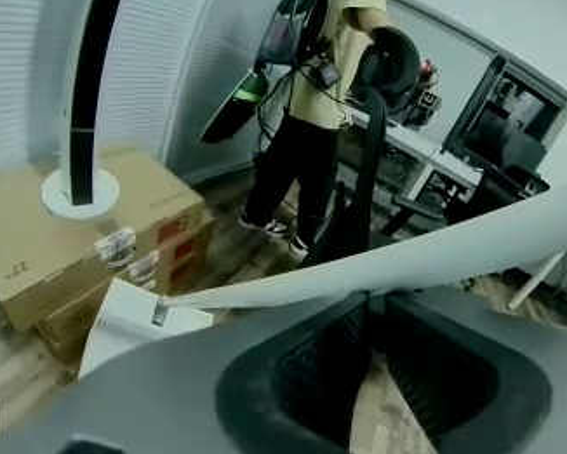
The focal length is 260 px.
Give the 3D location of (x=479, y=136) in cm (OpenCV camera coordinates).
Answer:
(150.2, -67.2, 156.3)

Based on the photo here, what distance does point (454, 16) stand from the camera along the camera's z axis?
136.6 centimetres

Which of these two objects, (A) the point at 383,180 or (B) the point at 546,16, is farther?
(A) the point at 383,180

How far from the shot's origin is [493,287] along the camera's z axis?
1808 millimetres

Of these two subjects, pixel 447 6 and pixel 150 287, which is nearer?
pixel 150 287

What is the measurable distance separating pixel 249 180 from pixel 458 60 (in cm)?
206.8

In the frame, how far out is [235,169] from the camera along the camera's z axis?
6.577 ft

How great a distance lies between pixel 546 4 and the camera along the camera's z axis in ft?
2.856

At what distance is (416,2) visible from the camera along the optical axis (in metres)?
1.475

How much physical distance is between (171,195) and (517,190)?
5.472ft

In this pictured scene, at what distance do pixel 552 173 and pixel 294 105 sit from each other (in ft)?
7.660

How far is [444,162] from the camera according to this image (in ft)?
4.871

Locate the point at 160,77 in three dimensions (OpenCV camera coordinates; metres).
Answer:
(-0.565, -0.592, 1.035)

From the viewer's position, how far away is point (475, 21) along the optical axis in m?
1.295

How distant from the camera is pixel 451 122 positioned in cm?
190.0

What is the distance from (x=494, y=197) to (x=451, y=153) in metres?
0.822
